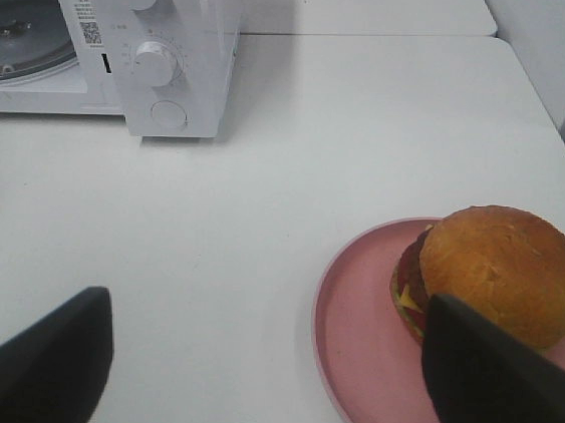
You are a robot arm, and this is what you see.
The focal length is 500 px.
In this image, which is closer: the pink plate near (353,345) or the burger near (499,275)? Closer: the burger
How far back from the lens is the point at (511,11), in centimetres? I'd estimate 66.3 centimetres.
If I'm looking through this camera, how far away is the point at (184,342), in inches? Roughly 14.8 inches from the viewpoint.
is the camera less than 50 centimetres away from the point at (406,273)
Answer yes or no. Yes
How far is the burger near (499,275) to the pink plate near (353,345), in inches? The distance is about 4.5 inches.
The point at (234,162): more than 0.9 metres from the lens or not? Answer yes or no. No
